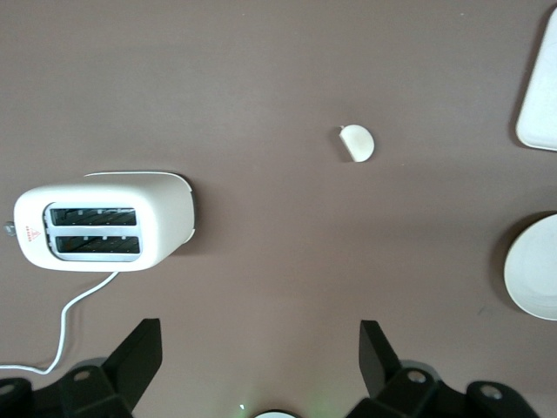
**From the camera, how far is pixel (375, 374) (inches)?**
5.0in

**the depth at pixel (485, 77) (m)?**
0.540m

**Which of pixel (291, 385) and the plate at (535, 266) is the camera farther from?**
pixel (291, 385)

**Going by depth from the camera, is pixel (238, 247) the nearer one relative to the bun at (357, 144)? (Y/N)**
N

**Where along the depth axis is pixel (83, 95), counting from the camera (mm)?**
597mm

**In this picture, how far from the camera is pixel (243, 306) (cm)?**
66.5cm

